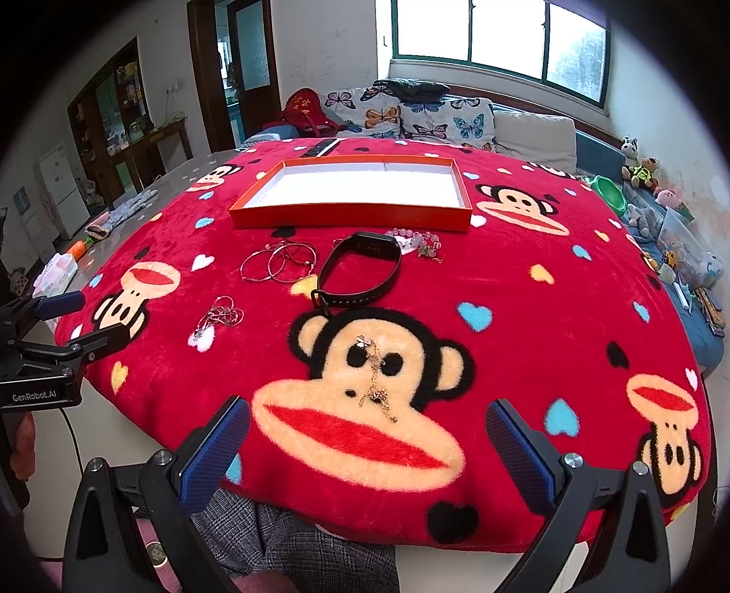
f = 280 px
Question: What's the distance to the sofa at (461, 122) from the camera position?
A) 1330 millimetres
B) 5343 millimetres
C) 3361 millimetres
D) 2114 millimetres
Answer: A

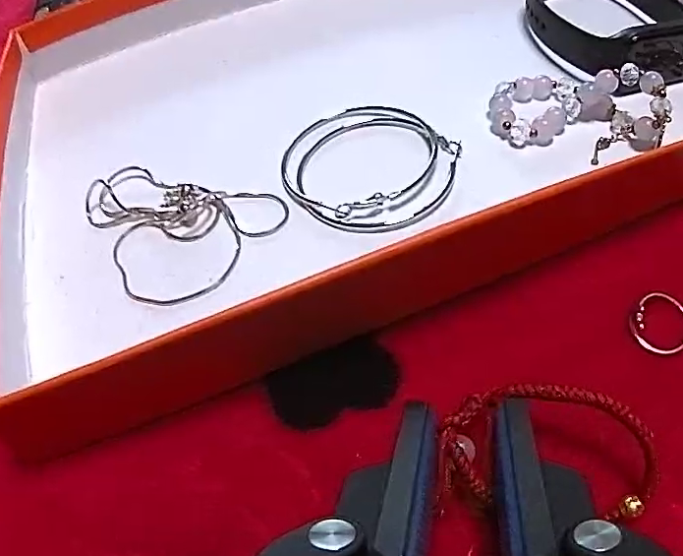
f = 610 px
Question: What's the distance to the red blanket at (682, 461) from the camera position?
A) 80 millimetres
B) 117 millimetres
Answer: B

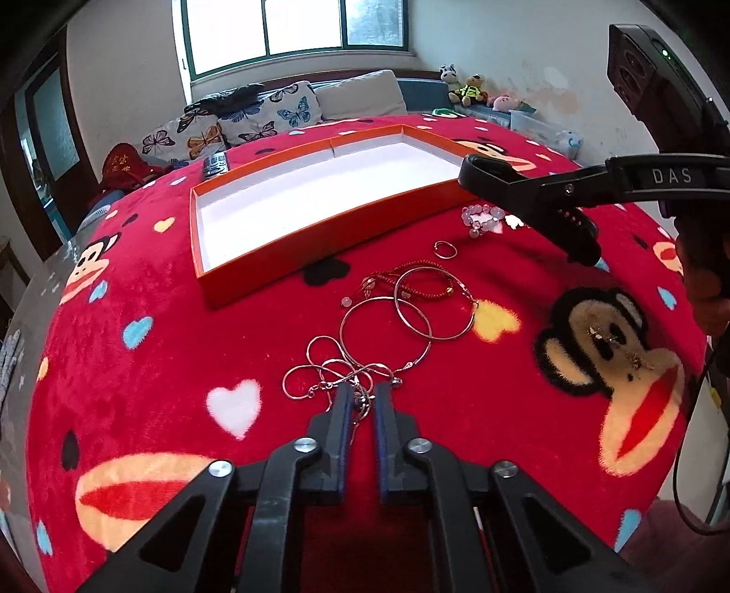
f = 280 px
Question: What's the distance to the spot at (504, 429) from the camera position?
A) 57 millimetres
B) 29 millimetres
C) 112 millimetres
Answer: C

